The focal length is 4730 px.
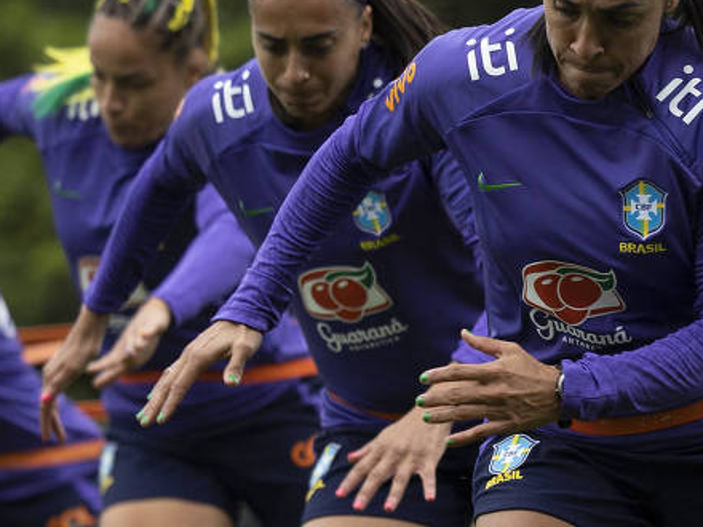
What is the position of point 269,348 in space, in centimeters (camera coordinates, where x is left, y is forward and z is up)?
(23, 1294, -23)

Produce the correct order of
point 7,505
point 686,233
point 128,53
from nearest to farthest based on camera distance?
point 686,233 < point 128,53 < point 7,505

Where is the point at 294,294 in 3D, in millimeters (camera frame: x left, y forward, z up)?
(124, 10377, -68)

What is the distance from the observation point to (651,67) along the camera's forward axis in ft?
27.3

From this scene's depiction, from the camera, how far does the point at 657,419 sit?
8.33 m

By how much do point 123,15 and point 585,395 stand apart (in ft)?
14.6

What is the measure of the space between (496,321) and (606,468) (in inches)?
20.0

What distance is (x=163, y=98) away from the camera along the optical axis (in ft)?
41.1

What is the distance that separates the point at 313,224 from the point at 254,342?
34 centimetres

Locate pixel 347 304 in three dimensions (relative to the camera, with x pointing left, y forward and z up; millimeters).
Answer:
(9, 10605, -91)

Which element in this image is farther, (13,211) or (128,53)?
(13,211)

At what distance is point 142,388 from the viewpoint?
42.4 feet

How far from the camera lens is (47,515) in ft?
47.4

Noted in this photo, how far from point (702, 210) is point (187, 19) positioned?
424 centimetres

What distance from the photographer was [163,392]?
28.9 feet

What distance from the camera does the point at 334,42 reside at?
399 inches

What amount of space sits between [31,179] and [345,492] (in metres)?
38.4

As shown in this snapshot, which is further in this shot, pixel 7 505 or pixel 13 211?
pixel 13 211

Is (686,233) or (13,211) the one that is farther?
(13,211)

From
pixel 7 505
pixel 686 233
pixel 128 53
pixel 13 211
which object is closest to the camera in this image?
pixel 686 233

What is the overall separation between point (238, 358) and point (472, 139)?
2.21 ft

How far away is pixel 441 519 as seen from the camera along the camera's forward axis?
10282 mm

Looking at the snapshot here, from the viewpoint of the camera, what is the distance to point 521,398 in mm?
7768
